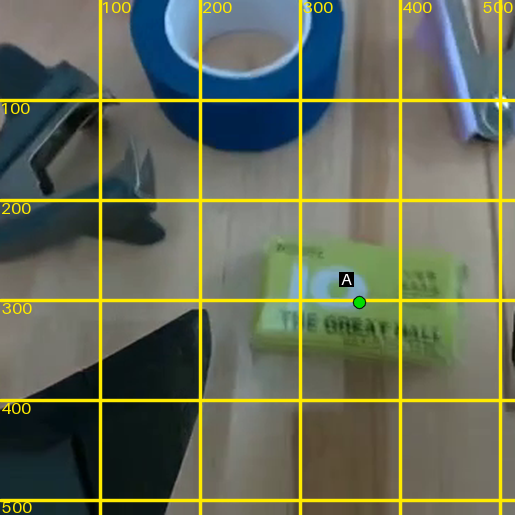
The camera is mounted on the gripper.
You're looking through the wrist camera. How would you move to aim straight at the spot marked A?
Left: 0.2 cm; up: 0.3 cm
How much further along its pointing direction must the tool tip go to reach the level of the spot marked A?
Around 1.1 cm
